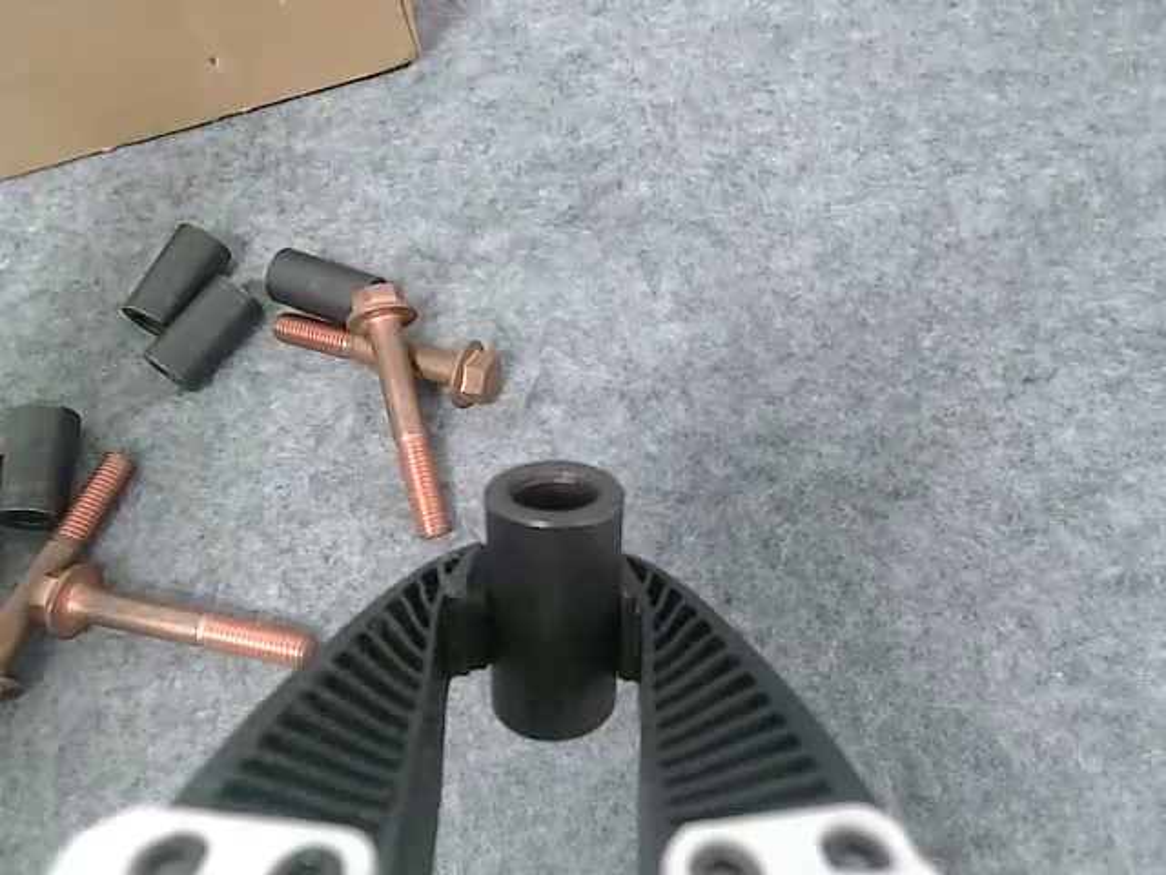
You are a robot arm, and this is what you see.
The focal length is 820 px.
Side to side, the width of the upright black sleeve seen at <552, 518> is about 2.1cm.
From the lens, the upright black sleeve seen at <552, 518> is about 11.5cm away.
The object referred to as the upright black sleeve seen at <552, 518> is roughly 4.3cm long.
